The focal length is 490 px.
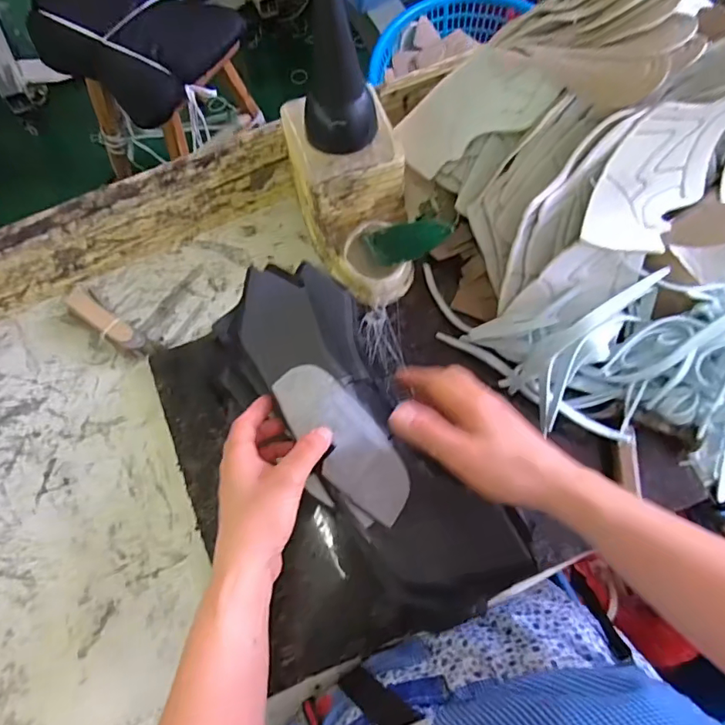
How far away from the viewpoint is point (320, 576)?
47.6cm

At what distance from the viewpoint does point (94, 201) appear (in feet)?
1.682

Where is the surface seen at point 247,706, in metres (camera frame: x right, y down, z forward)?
(-0.069, 0.208, 0.298)

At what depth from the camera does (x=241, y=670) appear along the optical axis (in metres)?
0.300

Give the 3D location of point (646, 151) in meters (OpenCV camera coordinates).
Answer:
(0.263, -0.195, 0.455)

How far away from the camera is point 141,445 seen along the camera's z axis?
529mm

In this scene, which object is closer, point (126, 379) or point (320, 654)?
point (320, 654)

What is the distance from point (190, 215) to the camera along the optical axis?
0.590 m

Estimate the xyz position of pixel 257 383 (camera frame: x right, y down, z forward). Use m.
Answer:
(-0.097, 0.020, 0.459)

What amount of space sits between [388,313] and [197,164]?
0.262 m

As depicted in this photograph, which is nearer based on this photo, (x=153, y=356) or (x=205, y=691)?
(x=205, y=691)

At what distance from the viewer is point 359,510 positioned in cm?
40.3

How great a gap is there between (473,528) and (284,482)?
156 mm

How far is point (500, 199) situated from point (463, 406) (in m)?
0.248

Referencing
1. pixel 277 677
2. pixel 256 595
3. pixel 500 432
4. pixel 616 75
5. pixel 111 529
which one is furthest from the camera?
pixel 111 529

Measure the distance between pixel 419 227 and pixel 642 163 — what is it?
0.216 meters

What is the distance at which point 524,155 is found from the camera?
484 millimetres

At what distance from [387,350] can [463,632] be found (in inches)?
10.89

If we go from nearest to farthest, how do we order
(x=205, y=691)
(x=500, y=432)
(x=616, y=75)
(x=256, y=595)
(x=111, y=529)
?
(x=205, y=691) < (x=256, y=595) < (x=500, y=432) < (x=616, y=75) < (x=111, y=529)

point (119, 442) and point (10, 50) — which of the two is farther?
point (10, 50)

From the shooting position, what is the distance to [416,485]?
1.260 ft

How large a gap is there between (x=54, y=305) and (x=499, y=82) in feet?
1.736

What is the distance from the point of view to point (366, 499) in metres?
0.394
